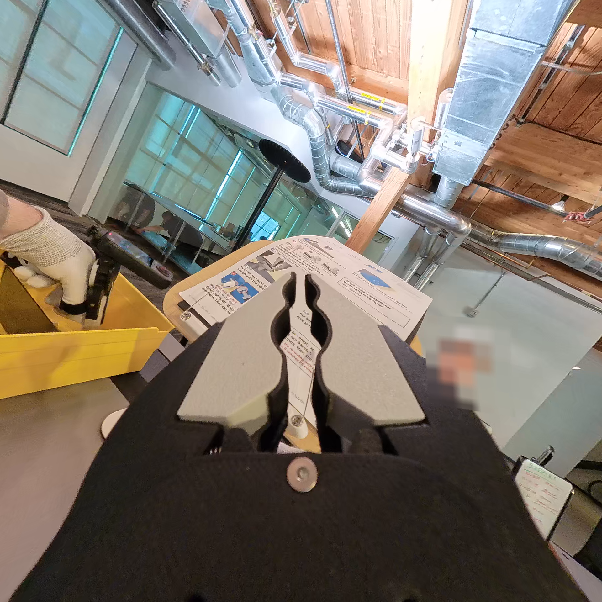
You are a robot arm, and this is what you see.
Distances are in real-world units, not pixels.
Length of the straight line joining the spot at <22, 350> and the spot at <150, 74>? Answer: Roughly 550.2 cm.
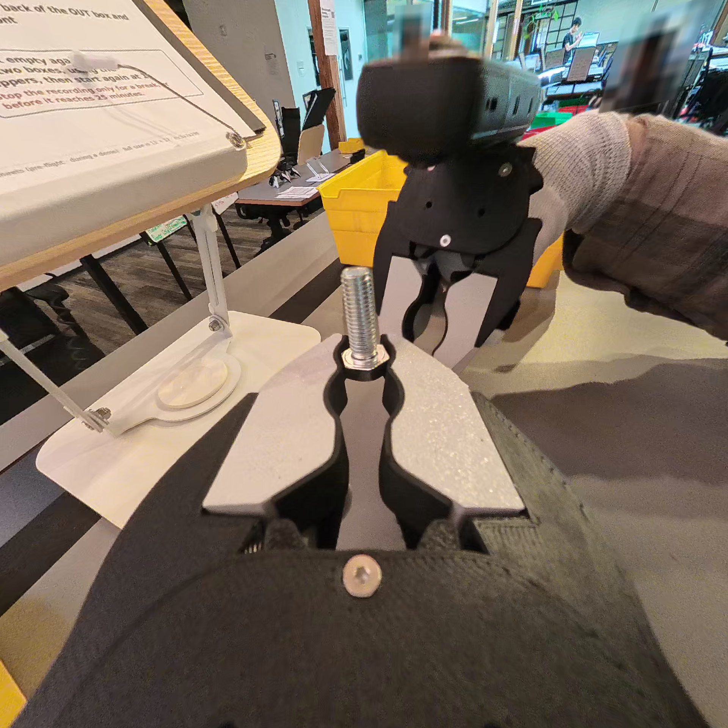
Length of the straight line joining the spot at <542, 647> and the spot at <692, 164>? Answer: Roughly 25.4 cm.
